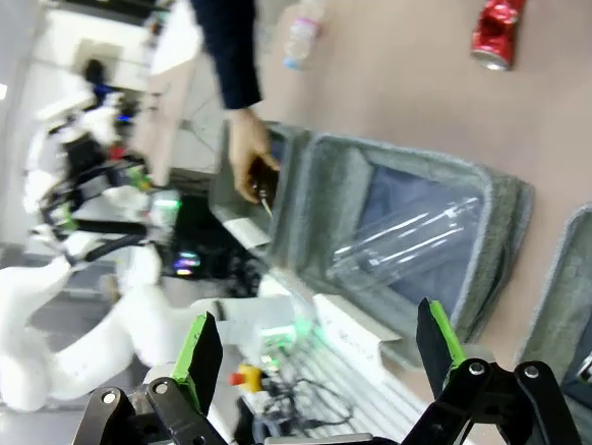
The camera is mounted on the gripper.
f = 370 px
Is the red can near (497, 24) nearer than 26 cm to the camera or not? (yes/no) No.
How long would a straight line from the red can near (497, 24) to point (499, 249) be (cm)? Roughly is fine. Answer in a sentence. The distance is about 26 cm.
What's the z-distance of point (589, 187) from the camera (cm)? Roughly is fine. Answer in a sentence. That's 27 cm.
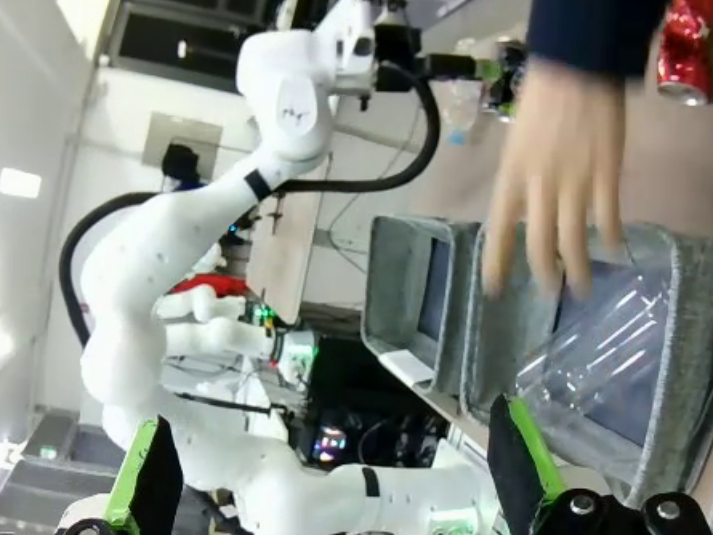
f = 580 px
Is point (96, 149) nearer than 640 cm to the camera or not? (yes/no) Yes.
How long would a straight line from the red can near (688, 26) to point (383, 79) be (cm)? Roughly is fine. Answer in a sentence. The distance is about 37 cm.
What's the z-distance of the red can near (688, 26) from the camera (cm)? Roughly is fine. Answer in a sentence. That's 43 cm.
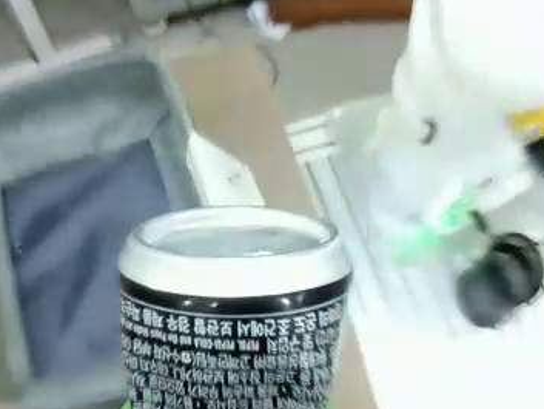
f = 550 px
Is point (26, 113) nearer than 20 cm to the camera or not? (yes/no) No.
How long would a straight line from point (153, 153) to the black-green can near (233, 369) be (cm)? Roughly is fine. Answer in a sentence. The distance is about 43 cm.
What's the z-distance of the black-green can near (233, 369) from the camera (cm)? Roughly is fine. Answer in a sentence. That's 9 cm.
